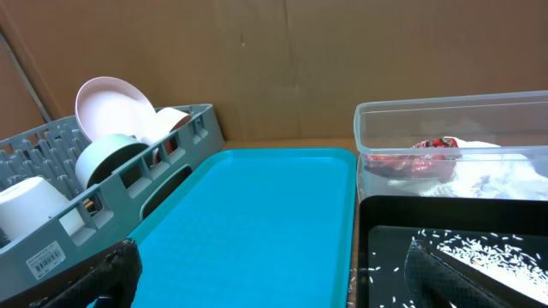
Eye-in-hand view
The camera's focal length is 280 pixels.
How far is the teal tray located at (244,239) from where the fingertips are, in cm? 29.1 centimetres
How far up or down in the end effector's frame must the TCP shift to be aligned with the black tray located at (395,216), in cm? 14.5 centimetres down
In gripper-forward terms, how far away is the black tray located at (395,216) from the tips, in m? 0.210 metres
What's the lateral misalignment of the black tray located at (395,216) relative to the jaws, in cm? 15.3 centimetres to the right
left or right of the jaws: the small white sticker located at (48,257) left
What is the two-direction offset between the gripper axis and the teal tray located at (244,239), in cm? 3.8 centimetres to the left and 18.8 centimetres down
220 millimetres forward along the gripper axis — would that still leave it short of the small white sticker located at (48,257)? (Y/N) N
